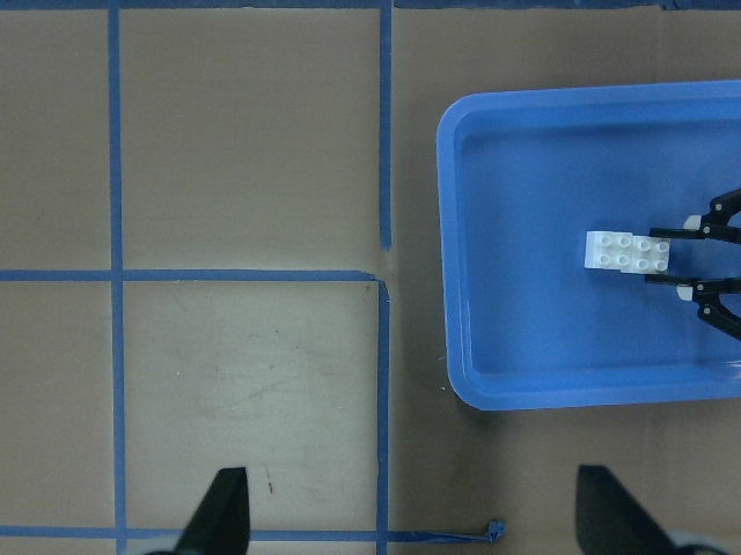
To push the blocks off the nearer of the photo's left and right edges, which side of it do I poke, left or right? Format: JSON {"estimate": "left"}
To grab the blocks, should the gripper move toward the right or left side of the image? Format: JSON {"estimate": "right"}
